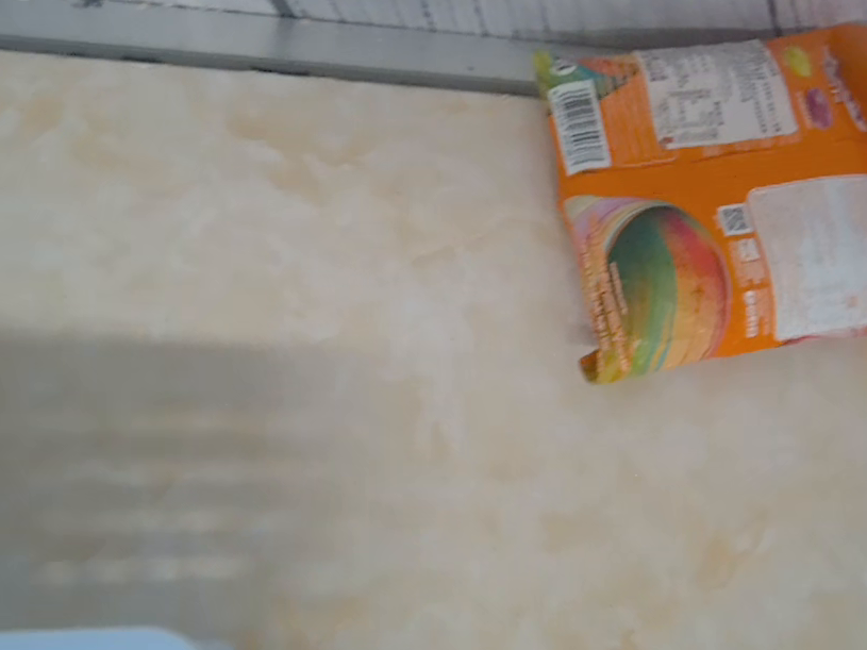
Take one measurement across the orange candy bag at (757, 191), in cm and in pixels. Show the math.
Actual span ≈ 12.2 cm
Edge pixels: (735, 43), (780, 345)
Apparent span = √((780 − 735)² + (345 − 43)²) = 305 px
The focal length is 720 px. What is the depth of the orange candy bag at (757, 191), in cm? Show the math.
Distance from the camera = focal length × actual span ÷ apparent span = 720 × 12.2 ÷ 305 = 28.8 cm
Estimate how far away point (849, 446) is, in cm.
30.0
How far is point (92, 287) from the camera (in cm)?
26.9
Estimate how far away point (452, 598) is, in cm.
26.2
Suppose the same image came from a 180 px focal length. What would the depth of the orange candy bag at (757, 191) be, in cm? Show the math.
Distance from the camera = focal length × actual span ÷ apparent span = 180 × 12.2 ÷ 305 = 7.2 cm
